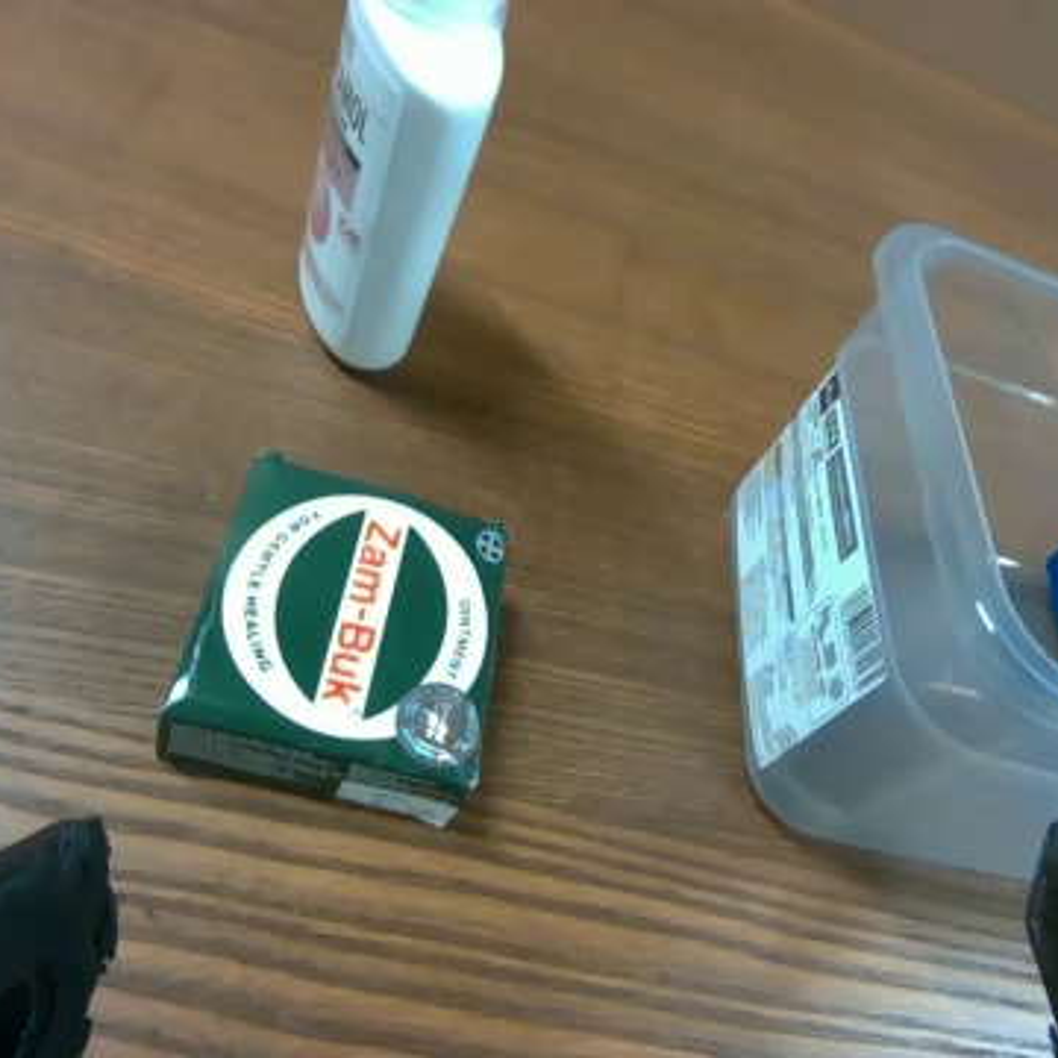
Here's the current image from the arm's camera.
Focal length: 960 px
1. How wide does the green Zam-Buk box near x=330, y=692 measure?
approx. 5.9 centimetres
